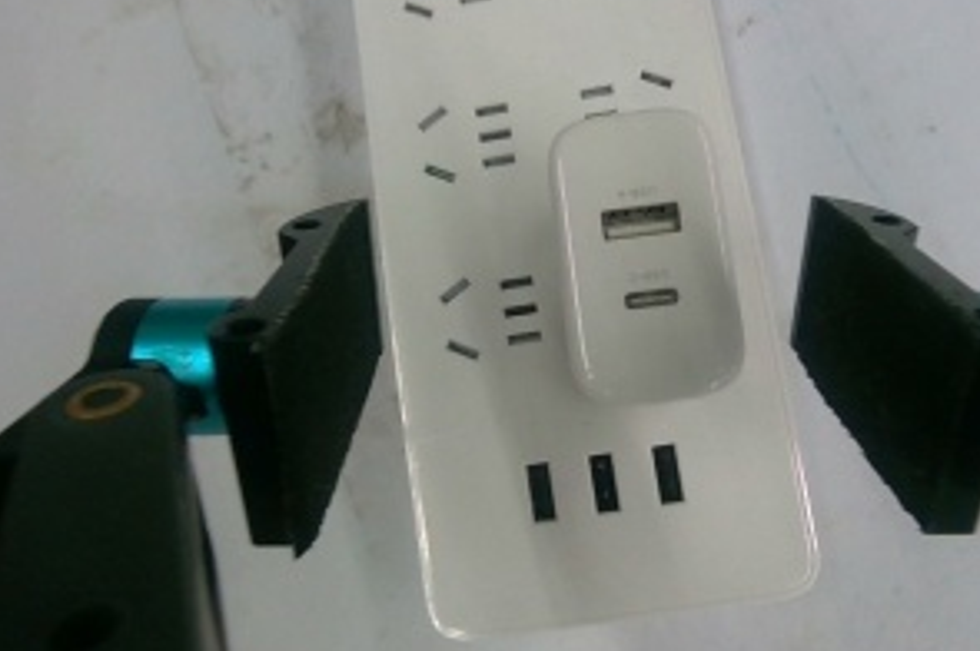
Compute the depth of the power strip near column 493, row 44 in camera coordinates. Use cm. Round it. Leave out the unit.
17
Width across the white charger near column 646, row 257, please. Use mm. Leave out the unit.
25
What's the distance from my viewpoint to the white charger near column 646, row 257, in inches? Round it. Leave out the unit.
4
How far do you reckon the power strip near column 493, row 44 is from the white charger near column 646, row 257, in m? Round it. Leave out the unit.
0.08
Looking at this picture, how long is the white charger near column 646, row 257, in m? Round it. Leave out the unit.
0.05
